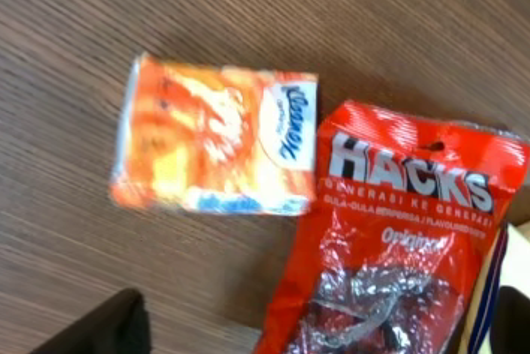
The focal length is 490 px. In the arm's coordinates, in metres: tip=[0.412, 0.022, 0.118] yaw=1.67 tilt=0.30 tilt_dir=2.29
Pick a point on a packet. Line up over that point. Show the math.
Packet: pixel (418, 176)
Going straight down, the gripper lands at: (255, 159)
Error right in the picture ~ 0.073 m
Error up in the picture ~ -0.015 m
Picture right, in the arm's axes = (cos(yaw), sin(yaw)) = (cos(1.67), sin(1.67)) = (-0.099, 0.995)
Picture up, in the arm's axes = (-sin(yaw), cos(yaw)) = (-0.995, -0.099)
Move = error right * picture right + error up * picture up = 0.073 * (-0.099, 0.995) + (-0.015) * (-0.995, -0.099) = (0.008, 0.074) m
New position = tip + move = (0.412, 0.022) + (0.008, 0.074) = (0.420, 0.096) m
Length of the move = sqrt(0.008**2 + 0.074**2) = 0.074 m
Already lined up (within 0.02 m)? 0.074 >= 0.02, so no
